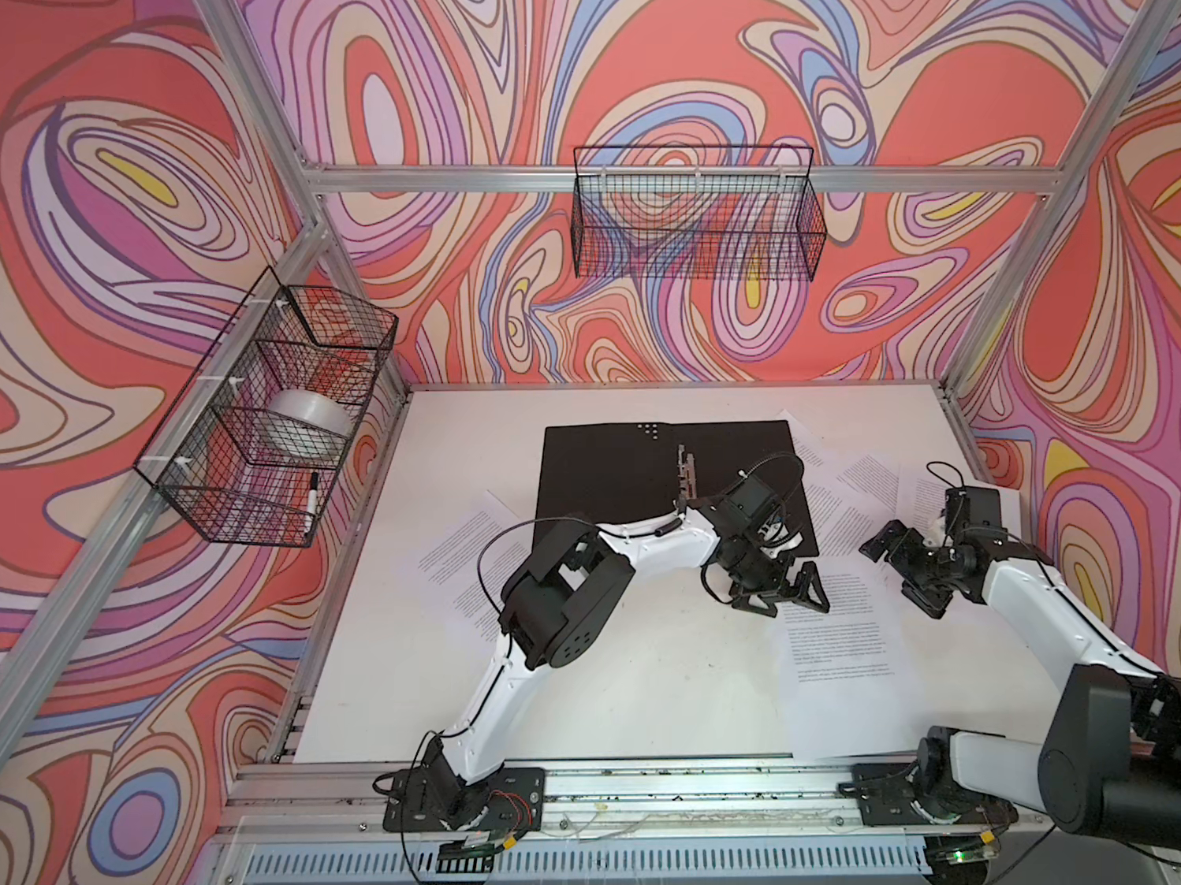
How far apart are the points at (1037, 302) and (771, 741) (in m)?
0.877
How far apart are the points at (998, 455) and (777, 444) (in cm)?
43.2
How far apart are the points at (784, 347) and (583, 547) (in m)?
0.777
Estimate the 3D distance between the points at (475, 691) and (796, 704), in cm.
47.4
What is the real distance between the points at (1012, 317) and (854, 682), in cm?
74.0
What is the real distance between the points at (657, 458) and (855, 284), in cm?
50.5
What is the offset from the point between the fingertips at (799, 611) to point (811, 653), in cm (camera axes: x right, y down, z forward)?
1.8, 6.5, 0.0
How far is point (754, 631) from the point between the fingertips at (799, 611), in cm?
7.7
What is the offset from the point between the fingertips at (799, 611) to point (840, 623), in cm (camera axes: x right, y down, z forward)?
7.1, 2.9, 3.2
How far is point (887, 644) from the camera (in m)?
0.884
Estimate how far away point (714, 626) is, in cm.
91.0
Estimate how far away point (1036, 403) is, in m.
1.014
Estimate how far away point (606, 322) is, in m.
1.165
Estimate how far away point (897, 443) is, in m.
1.140
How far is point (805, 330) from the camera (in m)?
1.184
